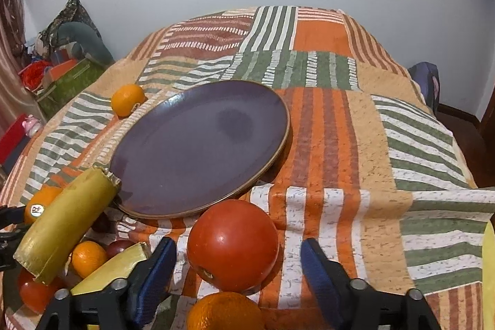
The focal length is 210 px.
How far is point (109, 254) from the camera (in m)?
0.133
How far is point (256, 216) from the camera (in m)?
0.095
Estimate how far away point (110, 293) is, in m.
0.064
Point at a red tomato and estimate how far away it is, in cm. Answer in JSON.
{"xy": [232, 242], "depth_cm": 8.8}
